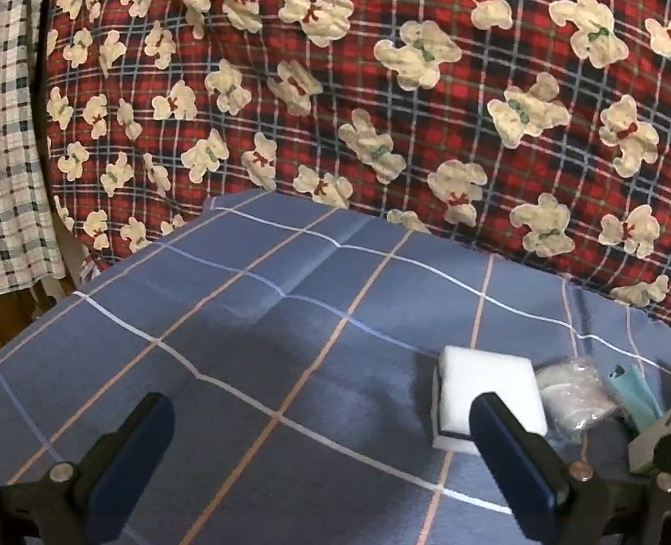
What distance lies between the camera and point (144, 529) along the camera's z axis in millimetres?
105

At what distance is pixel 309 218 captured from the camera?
0.370 m

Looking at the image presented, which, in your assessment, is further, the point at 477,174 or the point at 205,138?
the point at 205,138

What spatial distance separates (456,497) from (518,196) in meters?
0.274

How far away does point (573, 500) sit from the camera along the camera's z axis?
5.3cm

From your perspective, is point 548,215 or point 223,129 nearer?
point 548,215

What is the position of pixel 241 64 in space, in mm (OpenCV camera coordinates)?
(-108, -248, 360)

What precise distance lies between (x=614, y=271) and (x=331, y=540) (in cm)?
37.1

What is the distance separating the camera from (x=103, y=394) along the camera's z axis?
157 mm

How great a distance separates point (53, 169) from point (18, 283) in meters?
0.257

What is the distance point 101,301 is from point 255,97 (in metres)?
0.291

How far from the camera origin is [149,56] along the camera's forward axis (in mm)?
396

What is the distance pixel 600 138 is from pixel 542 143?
0.061 meters

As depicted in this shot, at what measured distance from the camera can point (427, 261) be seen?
0.319 m

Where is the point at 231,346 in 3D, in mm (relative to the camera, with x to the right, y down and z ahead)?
(-63, 44, 206)

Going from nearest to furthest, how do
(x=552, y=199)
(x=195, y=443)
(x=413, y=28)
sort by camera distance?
(x=195, y=443) < (x=413, y=28) < (x=552, y=199)

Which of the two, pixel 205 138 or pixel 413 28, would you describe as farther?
pixel 205 138

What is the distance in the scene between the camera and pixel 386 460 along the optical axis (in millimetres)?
156

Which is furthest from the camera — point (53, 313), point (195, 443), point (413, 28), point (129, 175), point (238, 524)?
point (129, 175)

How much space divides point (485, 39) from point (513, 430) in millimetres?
302

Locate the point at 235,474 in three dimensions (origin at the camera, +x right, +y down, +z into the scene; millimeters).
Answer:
(-45, 92, 139)

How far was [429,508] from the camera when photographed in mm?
136

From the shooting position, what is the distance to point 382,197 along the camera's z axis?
0.389 metres
